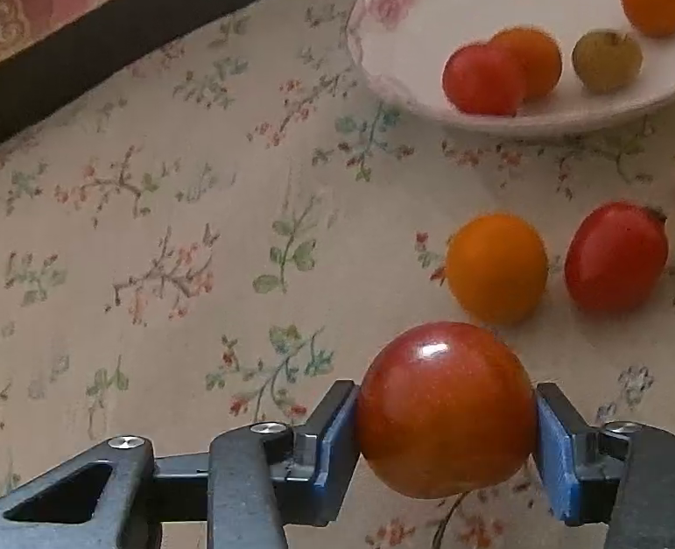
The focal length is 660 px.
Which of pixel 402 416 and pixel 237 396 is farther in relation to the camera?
pixel 237 396

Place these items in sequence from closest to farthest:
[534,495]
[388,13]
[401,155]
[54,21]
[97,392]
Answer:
[534,495] < [97,392] < [401,155] < [388,13] < [54,21]

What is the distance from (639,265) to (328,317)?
0.346ft

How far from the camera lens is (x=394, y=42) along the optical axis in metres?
0.29

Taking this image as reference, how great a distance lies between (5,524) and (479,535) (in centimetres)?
13.0

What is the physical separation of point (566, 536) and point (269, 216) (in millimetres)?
167

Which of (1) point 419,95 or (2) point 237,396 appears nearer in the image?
(2) point 237,396

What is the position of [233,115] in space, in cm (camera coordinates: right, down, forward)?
(-5.5, -8.0, 32.6)

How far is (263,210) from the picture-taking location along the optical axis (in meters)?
0.27

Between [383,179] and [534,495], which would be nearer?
[534,495]

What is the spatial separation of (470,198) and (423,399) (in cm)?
12.4

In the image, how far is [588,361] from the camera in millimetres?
184

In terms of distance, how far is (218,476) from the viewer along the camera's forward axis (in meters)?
0.09

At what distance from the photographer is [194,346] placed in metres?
0.24

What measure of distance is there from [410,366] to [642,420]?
0.259ft

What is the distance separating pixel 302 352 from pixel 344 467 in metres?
0.10

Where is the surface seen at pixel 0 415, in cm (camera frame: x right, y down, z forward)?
(-14.7, 6.0, 25.0)

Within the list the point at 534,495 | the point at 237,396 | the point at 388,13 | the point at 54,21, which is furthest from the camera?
the point at 54,21

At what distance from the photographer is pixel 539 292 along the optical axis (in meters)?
0.19

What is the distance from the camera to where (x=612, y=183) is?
0.22 m

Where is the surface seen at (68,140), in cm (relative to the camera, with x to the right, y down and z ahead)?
(-16.6, -7.8, 36.9)

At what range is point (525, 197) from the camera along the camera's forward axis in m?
0.23

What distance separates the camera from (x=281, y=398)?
21.3 cm
